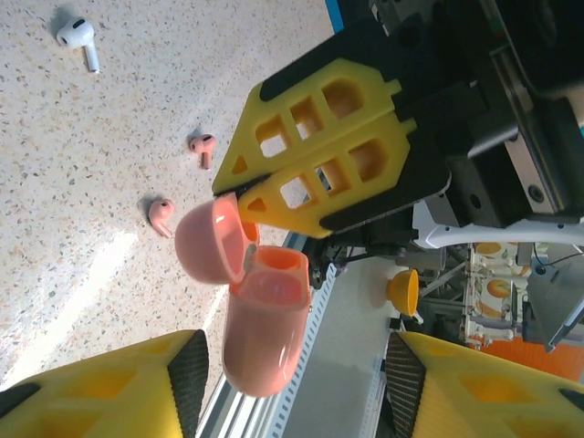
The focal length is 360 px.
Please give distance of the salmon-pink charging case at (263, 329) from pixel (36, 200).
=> 195 millimetres.
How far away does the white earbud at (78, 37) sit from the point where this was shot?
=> 217 millimetres.
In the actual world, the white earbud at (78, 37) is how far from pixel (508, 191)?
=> 249 millimetres.
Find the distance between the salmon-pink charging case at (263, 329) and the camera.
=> 85 millimetres.
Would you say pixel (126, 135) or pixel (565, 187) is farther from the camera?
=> Pixel (126, 135).
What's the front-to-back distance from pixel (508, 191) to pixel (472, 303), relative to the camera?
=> 3225 millimetres.
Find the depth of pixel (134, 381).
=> 66 millimetres.
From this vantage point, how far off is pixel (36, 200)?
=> 209 millimetres.
